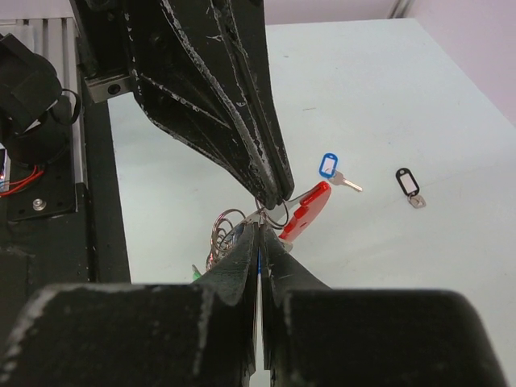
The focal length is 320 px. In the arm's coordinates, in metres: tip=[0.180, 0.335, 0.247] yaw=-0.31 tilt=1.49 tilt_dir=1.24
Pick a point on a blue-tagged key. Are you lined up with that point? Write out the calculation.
Blue-tagged key: at (328, 164)
Where the gripper would land if lowered vertically: (232, 331)
Offset right in the picture ≈ 0.133 m
Offset up in the picture ≈ 0.235 m
Picture right, in the arm's axes = (cos(yaw), sin(yaw)) = (cos(-0.31), sin(-0.31)) = (0.952, -0.305)
Picture up, in the arm's axes = (-sin(yaw), cos(yaw)) = (0.305, 0.952)
Move = offset right × picture right + offset up × picture up = 0.133 × (0.952, -0.305) + 0.235 × (0.305, 0.952) = (0.198, 0.183) m
Goal = tip + move = (0.180, 0.335) + (0.198, 0.183) = (0.378, 0.518) m
Distance to move = √(0.198² + 0.183²) = 0.270 m
Lined up (within 0.02 m)? 0.270 ≥ 0.02, so no
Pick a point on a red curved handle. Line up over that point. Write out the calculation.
Red curved handle: at (312, 205)
Where the gripper would land if lowered vertically: (232, 331)
Offset right in the picture ≈ 0.032 m
Offset up in the picture ≈ 0.026 m
Picture right, in the arm's axes = (cos(yaw), sin(yaw)) = (cos(-0.31), sin(-0.31)) = (0.952, -0.305)
Picture up, in the arm's axes = (-sin(yaw), cos(yaw)) = (0.305, 0.952)
Move = offset right × picture right + offset up × picture up = 0.032 × (0.952, -0.305) + 0.026 × (0.305, 0.952) = (0.038, 0.015) m
Goal = tip + move = (0.180, 0.335) + (0.038, 0.015) = (0.218, 0.350) m
Distance to move = √(0.038² + 0.015²) = 0.041 m
Lined up before the move (within 0.02 m)? 0.041 ≥ 0.02, so no
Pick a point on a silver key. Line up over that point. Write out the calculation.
Silver key: at (337, 181)
Where the gripper would land if lowered vertically: (232, 331)
Offset right in the picture ≈ 0.144 m
Offset up in the picture ≈ 0.209 m
Picture right, in the arm's axes = (cos(yaw), sin(yaw)) = (cos(-0.31), sin(-0.31)) = (0.952, -0.305)
Picture up, in the arm's axes = (-sin(yaw), cos(yaw)) = (0.305, 0.952)
Move = offset right × picture right + offset up × picture up = 0.144 × (0.952, -0.305) + 0.209 × (0.305, 0.952) = (0.201, 0.155) m
Goal = tip + move = (0.180, 0.335) + (0.201, 0.155) = (0.381, 0.490) m
Distance to move = √(0.201² + 0.155²) = 0.254 m
Lined up before the move (within 0.02 m)? 0.254 ≥ 0.02, so no
